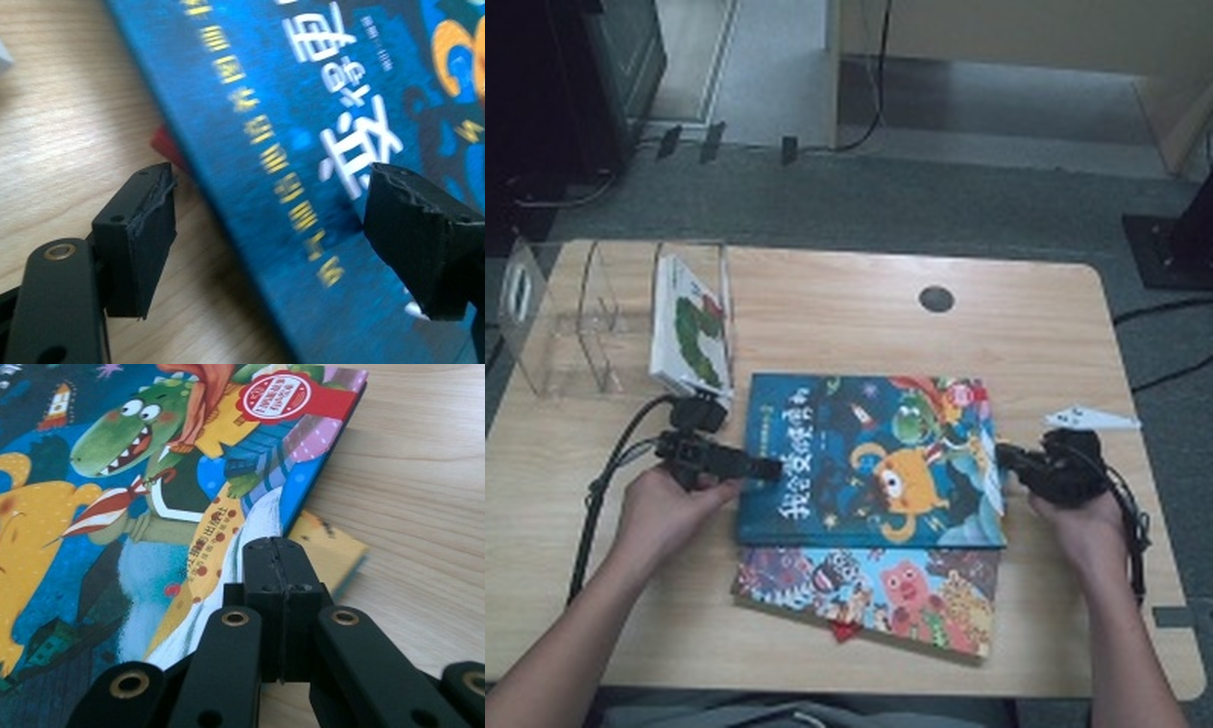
The photo places the blue book near (311, 137) at a depth of 0.104 metres.
Between the point at (205, 226) and the point at (97, 269), the more distant from the lens is the point at (205, 226).
From the camera's viewpoint, the farther of the point at (286, 111) and the point at (50, 255) is the point at (286, 111).
The distance between the lens and the point at (441, 196) is 0.073 metres.
The 3D distance between the point at (286, 111) and the blue book near (311, 137) comes to 0.014 metres.
